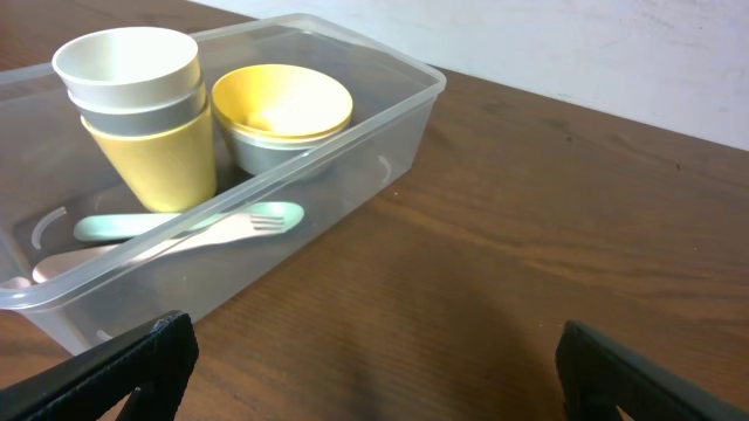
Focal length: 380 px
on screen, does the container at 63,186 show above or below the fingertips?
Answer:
above
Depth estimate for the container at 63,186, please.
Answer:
approximately 28.6 centimetres
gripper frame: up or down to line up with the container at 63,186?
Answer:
down
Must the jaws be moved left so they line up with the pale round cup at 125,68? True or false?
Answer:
true
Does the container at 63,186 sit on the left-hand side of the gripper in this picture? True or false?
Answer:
true
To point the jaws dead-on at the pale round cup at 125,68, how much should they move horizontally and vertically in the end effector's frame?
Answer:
left 15.0 centimetres, up 5.4 centimetres
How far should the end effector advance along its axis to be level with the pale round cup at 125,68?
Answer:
approximately 17.0 centimetres
